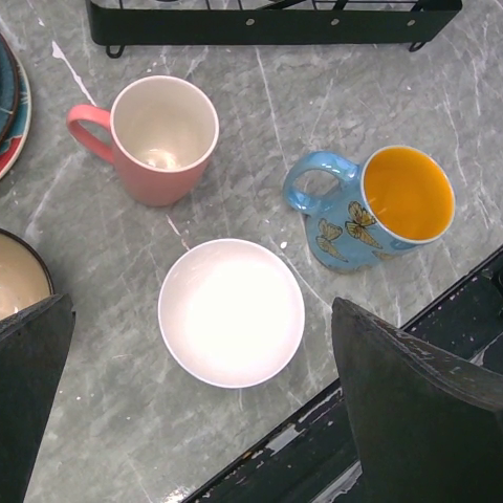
Which direction in the picture, right or left, would the mug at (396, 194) travel if it were pushed directly toward the gripper?
A) right
B) left
B
If the rack at (128, 21) must leave the photo by the nearest side, which way does it travel, left or right?
A) left
B) right
A
Would a sideways shift to the camera's right take the gripper toward or away from the mug?
A) away from
B) toward
B
